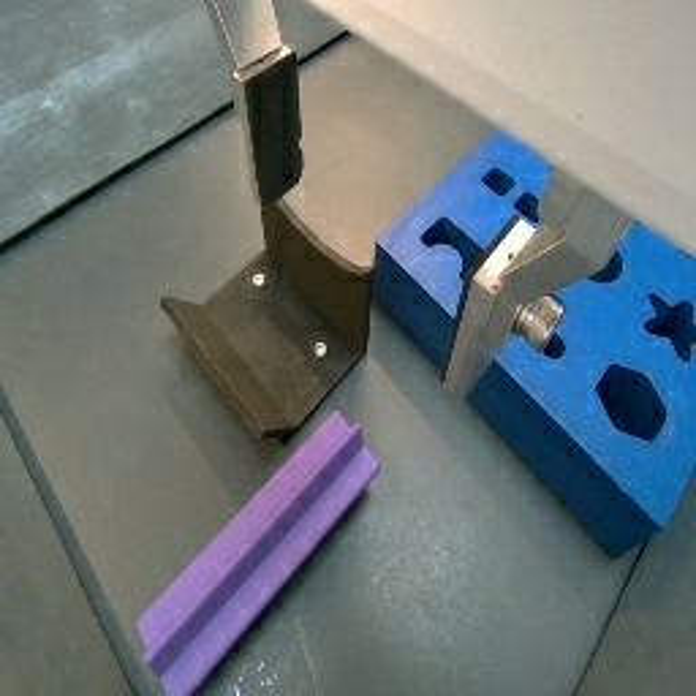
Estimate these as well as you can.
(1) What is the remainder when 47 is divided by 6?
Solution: The remainder is 5.
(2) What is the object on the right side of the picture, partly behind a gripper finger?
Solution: It is a blue block with variously shaped holes cut into its top.
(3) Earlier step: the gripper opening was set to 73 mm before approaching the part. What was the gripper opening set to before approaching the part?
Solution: It was set to 73 mm.
(4) Please tell me the depth of the fixture located at x=275, y=330 as seen from the camera. (Unit: m) Tell me briefly.
Solution: Maybe 0.341 meters.
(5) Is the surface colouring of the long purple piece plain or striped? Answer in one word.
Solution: Plain
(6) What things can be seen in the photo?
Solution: There is a dark bracket-like holder, a blue block with shaped holes, a long purple piece and the metal gripper fingers, all over a grey surface.
